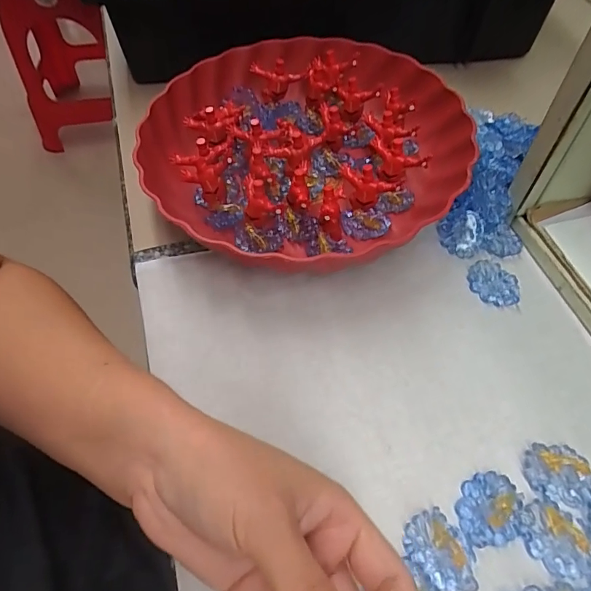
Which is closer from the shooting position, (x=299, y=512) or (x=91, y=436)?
(x=299, y=512)

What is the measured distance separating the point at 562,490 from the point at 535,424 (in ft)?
0.118

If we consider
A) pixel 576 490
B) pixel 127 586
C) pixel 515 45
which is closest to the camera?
pixel 576 490

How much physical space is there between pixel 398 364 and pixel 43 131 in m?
1.728

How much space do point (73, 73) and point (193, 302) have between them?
1.825 metres

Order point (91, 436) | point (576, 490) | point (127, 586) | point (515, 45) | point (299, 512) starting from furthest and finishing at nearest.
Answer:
point (515, 45), point (127, 586), point (576, 490), point (91, 436), point (299, 512)

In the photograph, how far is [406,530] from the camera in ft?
0.750

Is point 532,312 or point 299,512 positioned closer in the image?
point 299,512

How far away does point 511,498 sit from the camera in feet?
0.768

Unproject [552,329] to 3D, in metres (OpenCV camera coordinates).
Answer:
(0.168, 0.022, 0.296)

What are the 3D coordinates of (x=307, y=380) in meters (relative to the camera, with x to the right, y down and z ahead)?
(0.008, 0.052, 0.273)

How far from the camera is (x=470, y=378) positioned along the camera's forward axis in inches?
10.92

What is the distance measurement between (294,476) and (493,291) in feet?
0.672

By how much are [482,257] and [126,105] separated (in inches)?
17.04

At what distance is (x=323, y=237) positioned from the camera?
1.039ft

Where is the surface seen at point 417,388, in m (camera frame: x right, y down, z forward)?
(0.075, 0.057, 0.276)

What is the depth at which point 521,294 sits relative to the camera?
12.07 inches

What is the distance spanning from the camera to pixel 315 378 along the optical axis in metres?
0.274

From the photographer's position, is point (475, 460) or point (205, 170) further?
point (205, 170)

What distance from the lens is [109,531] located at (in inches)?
11.78

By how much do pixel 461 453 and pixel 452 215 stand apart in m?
0.170

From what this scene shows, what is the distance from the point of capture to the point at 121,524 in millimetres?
302

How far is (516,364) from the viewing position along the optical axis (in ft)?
0.927
